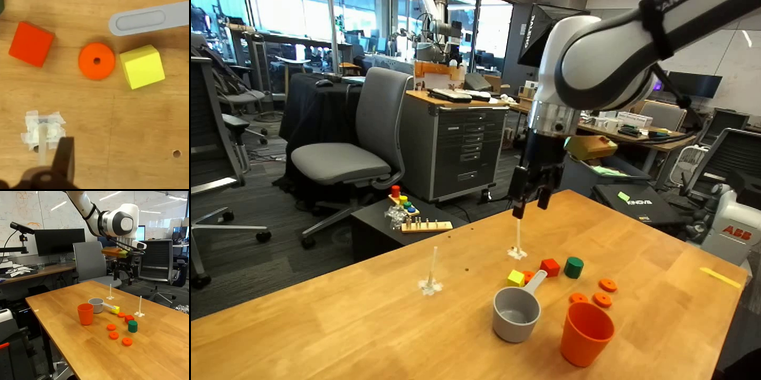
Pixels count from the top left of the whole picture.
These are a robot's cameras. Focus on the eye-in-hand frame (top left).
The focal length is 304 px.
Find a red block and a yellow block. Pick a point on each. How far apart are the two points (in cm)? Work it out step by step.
Red block: at (31, 44), depth ≈ 27.4 cm
Yellow block: at (142, 67), depth ≈ 28.9 cm
Difference in the image plane ≈ 10.4 cm
Depth difference = 28.9 - 27.4 = 1.5 cm
Straight-line distance = √(difference in the image plane² + depth difference²) = √(10.4² + 1.5²) = 10.5 cm
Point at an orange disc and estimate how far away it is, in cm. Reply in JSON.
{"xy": [97, 62], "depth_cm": 30.9}
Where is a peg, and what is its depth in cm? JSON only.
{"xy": [42, 138], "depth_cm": 32.9}
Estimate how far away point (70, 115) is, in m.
0.328
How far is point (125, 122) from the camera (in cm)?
33.5
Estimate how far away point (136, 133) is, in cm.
34.0
